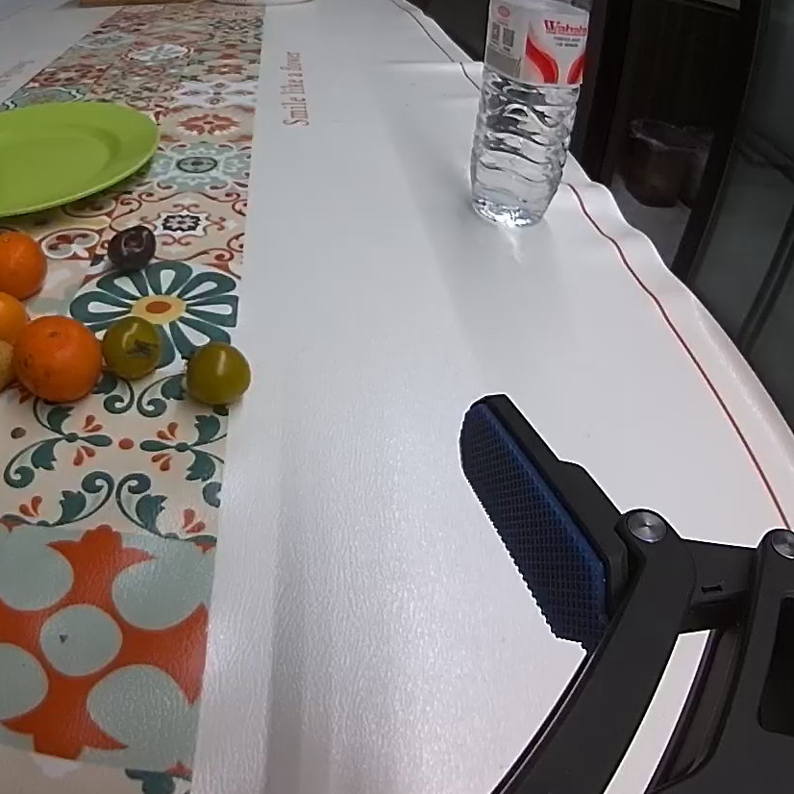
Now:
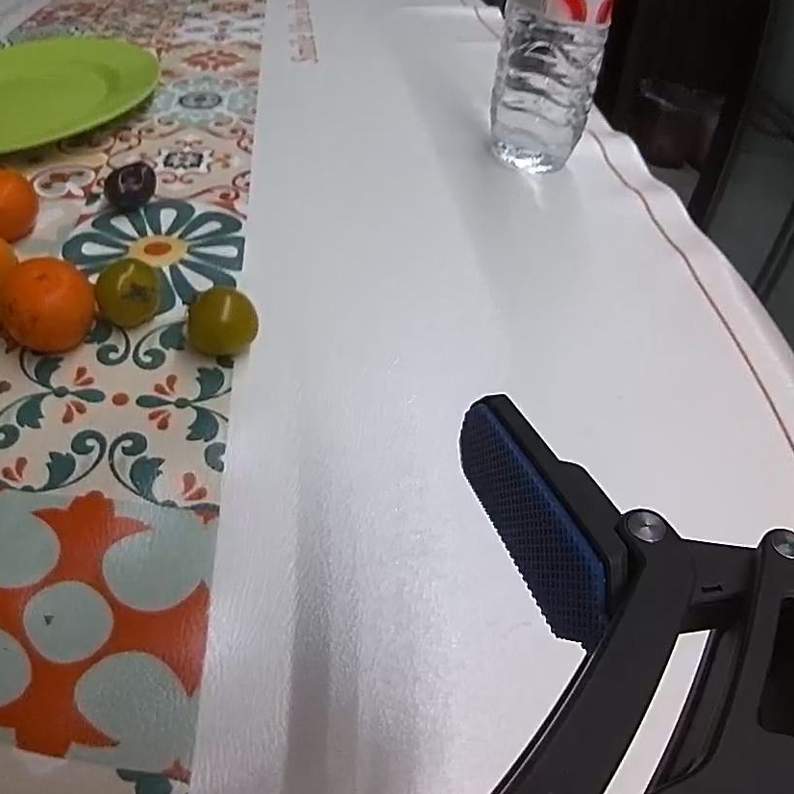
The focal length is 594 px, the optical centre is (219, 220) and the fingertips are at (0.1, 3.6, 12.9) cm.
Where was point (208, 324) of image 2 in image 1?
[205, 376]
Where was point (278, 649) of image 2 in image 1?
[271, 663]
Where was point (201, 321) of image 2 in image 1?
[198, 373]
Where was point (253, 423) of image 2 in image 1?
[247, 464]
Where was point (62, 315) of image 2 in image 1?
[72, 369]
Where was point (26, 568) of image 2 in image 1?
[42, 593]
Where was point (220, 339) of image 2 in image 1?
[216, 390]
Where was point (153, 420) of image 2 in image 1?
[156, 462]
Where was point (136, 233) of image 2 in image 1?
[137, 292]
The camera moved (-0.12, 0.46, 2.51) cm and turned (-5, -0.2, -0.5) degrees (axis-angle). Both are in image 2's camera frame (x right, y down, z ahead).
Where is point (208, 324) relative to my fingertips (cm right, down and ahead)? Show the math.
In image 1: (205, 376)
Lens distortion: small
Without the rotation = (205, 376) rotated by (5, 0.2, 0.5) degrees = (206, 322)
Disparity in x = 206 - 208 = -2 px, too small to triangulate
Depth by eye ≈ 22.9 cm
Right of the camera = (x - centre x) × depth / focal length = (208 - 219) × 22.9 / 594 = -0.4 cm
Down from the camera = (y - centre y) × depth / focal length = (324 - 220) × 22.9 / 594 = 4.0 cm
From the fingertips = (right, down, depth) - fingertips = (-0.4, 4.0, 22.9) - (0.1, 3.6, 12.9) = (-0.5, 0.4, 10.0) cm
Would the fingertips close on that exact spot? no
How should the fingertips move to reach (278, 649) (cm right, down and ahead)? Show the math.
In image 1: (271, 663)
Lens distortion: too large to triangulate
Depth by eye ≈ 14.0 cm
Right of the camera ≈ 1.7 cm
Down from the camera ≈ 12.5 cm
From the fingertips = (right, down, depth) - fingertips = (1.7, 12.5, 14.0) - (0.1, 3.6, 12.9) = (1.6, 8.9, 1.1) cm
Would the fingertips close on that exact spot? no
